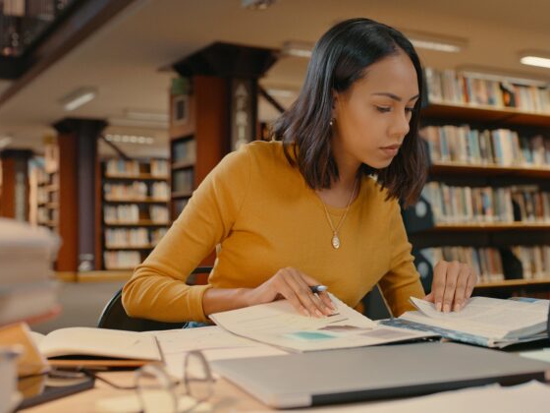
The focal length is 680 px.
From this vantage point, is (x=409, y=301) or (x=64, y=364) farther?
(x=409, y=301)

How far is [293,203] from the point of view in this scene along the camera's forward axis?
5.25 feet

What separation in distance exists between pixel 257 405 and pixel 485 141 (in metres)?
4.48

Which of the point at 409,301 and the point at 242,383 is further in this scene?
the point at 409,301

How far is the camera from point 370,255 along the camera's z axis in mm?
1648

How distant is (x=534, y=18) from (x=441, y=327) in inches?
206

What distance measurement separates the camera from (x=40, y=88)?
832 centimetres

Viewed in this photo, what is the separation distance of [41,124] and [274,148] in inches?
399

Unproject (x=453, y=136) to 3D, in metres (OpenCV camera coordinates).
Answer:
(1.22, -0.48, 4.62)

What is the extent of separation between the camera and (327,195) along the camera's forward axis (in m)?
1.66

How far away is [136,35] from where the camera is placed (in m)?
6.10

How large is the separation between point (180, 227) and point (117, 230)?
9.79 m

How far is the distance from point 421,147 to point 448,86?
10.0 ft

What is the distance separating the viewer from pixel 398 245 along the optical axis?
175 centimetres

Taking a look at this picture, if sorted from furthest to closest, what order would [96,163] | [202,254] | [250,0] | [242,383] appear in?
[96,163] → [250,0] → [202,254] → [242,383]

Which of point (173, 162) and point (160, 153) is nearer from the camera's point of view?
point (173, 162)

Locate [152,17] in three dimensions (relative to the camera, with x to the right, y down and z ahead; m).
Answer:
(-1.00, -1.54, 5.56)

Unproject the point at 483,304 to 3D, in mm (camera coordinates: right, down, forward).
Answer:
(405, 190, 1311)

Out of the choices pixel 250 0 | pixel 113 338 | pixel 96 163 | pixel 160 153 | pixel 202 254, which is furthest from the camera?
pixel 160 153

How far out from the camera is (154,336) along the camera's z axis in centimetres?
109

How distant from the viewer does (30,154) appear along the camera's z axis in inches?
567

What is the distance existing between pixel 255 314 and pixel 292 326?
4.6 inches

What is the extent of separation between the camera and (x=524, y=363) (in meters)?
0.79
